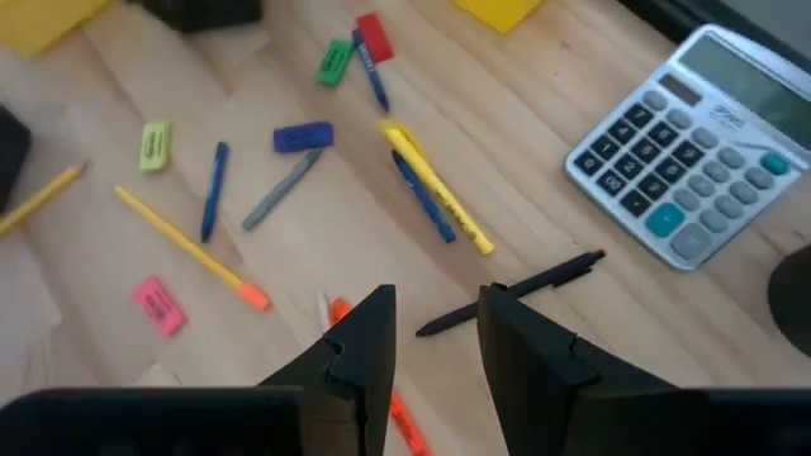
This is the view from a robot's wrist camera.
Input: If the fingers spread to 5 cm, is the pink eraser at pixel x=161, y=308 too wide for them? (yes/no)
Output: No.
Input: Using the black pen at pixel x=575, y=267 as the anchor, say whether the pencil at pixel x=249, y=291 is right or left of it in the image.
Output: Left.
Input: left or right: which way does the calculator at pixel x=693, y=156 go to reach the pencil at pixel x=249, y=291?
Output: Left.
